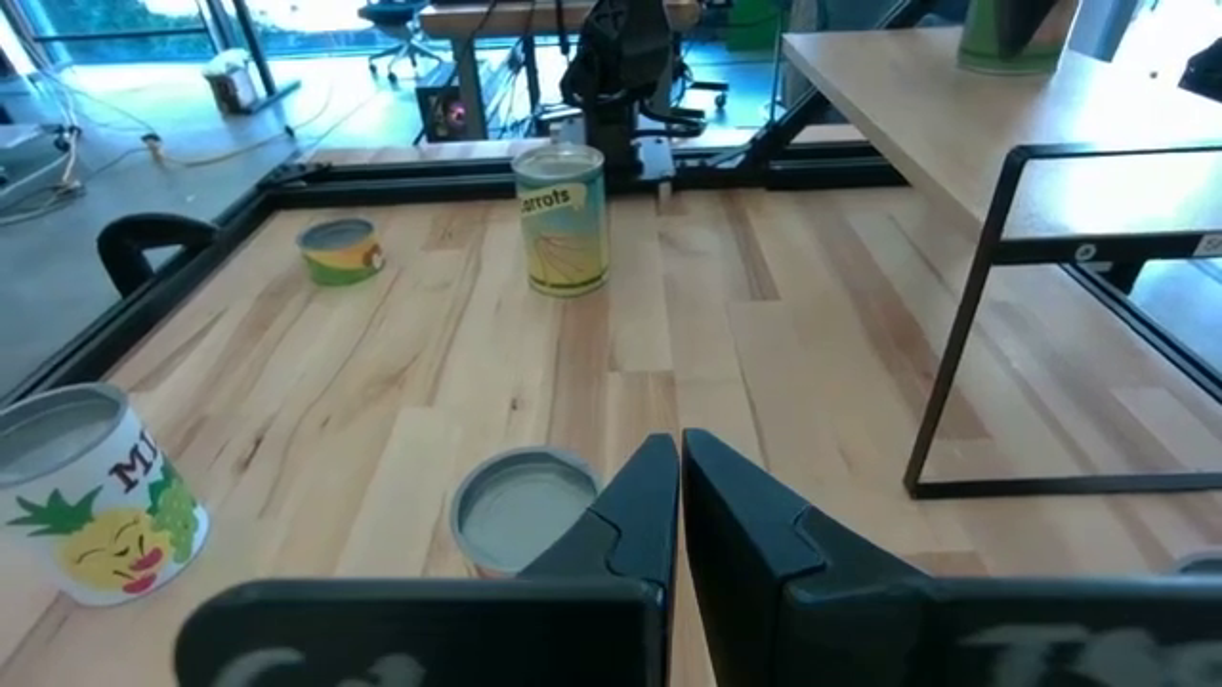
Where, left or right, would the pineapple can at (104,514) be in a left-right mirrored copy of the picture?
right

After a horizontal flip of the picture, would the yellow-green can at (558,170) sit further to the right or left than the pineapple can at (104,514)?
left

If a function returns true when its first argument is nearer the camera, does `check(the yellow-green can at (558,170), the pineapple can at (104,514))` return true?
no

